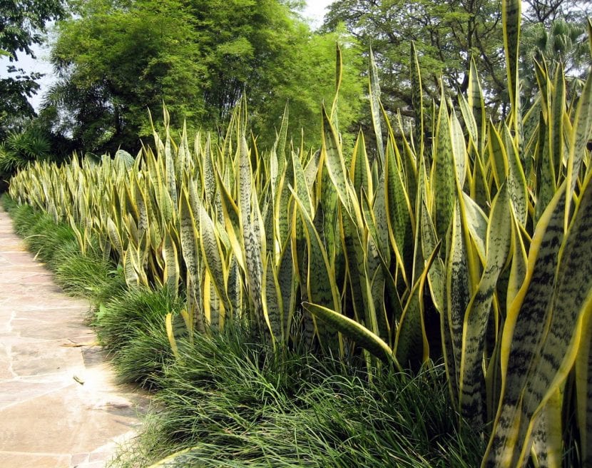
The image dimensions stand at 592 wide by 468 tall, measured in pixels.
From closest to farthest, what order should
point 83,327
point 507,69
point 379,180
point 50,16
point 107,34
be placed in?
1. point 507,69
2. point 379,180
3. point 83,327
4. point 107,34
5. point 50,16

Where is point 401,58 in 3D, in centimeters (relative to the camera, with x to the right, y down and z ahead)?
(367, -610, 1762)

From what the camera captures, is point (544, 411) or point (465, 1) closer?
point (544, 411)

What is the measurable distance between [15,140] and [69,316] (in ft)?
53.6

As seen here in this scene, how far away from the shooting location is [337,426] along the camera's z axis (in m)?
1.13

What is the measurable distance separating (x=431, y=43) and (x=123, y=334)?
1976cm

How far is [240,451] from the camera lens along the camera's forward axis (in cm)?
124

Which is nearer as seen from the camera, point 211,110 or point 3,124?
point 211,110

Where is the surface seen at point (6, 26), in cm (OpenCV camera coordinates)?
(-1129, -807, 1969)

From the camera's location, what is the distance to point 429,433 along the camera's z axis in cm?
106

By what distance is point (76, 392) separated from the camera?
2.00m

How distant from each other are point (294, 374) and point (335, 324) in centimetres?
40

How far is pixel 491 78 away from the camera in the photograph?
2095 centimetres

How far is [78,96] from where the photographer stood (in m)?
18.3

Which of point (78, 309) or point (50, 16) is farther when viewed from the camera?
point (50, 16)

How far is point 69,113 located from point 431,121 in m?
20.2

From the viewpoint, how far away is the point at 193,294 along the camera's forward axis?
6.29 feet

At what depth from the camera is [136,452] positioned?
1468mm

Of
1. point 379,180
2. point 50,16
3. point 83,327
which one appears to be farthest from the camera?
point 50,16

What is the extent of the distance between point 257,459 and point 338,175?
2.39 ft

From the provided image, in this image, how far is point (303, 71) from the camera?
18.3 meters

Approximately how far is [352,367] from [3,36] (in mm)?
22090

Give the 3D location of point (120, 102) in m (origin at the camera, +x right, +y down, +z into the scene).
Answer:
(-5.96, -4.48, 17.20)
